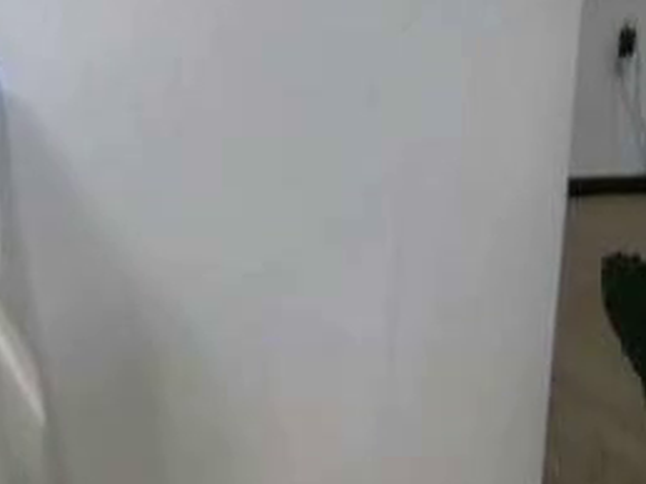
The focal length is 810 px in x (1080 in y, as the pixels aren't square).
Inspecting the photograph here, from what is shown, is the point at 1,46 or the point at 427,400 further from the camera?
the point at 427,400

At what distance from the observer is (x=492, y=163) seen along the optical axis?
570mm

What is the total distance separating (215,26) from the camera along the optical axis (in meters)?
0.501

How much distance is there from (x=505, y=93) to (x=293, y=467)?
23.5 cm

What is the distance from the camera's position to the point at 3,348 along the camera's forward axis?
1.316 feet

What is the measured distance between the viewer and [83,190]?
49.4 cm

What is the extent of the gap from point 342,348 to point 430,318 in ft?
0.205

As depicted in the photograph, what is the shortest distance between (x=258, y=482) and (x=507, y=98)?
0.255 m

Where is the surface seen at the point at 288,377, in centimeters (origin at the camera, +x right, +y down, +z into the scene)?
(-2.6, 6.9, 55.6)

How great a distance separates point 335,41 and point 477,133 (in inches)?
4.28

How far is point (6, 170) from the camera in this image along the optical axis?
47.5 cm

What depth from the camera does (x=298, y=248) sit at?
1.777 ft

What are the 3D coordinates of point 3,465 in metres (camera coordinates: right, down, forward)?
(-0.169, 0.089, 0.409)

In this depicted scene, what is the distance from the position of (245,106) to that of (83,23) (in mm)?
108

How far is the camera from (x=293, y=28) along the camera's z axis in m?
0.516

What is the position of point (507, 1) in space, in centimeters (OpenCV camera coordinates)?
(11.5, -11.5, 55.3)

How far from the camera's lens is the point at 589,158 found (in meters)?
2.974

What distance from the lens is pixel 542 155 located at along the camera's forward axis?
58.0 cm

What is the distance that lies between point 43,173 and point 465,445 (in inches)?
12.91
